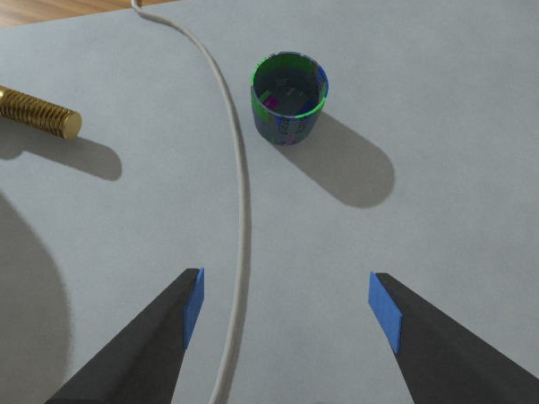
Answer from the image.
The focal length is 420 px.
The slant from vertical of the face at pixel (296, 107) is 90 deg.
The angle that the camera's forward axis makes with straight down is 18 deg.
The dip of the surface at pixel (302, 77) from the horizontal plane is 87 deg.
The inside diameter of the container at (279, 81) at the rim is 4 cm.
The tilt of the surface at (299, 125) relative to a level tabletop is 88 deg.
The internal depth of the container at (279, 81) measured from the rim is 3 cm.
